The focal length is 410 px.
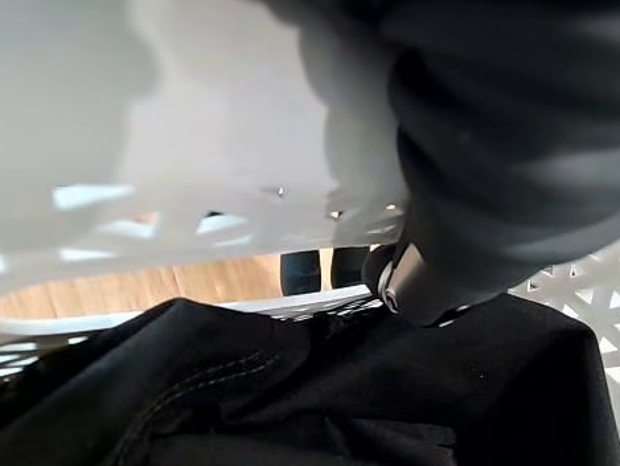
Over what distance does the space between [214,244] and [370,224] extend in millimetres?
33

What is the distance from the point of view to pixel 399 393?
120 millimetres

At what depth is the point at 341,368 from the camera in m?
0.117

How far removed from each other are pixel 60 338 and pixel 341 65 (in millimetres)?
91

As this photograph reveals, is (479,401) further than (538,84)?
Yes

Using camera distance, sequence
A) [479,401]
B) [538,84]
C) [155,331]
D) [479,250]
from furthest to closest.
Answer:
[479,401]
[155,331]
[479,250]
[538,84]

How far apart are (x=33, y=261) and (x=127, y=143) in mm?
33

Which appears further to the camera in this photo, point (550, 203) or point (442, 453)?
point (442, 453)

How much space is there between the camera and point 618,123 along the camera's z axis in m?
0.048

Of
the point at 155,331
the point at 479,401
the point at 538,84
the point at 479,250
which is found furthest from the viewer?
the point at 479,401

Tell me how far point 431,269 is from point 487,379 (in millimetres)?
63

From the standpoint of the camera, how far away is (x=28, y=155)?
0.060 m

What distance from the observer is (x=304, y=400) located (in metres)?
0.116

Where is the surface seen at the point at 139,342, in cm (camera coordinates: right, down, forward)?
(-3.8, 2.5, 9.6)

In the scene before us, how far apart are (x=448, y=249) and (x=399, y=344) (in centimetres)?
5.5

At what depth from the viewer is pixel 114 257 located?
0.082m

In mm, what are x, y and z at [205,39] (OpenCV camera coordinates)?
(-11, -20, 48)

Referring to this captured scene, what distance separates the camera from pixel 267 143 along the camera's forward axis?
0.217 feet

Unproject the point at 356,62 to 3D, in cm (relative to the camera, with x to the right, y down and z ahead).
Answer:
(0.6, -2.2, 5.6)

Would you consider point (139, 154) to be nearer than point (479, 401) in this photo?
Yes

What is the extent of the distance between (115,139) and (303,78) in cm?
2.7

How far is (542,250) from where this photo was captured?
6.8 cm

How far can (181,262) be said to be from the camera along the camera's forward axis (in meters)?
0.087
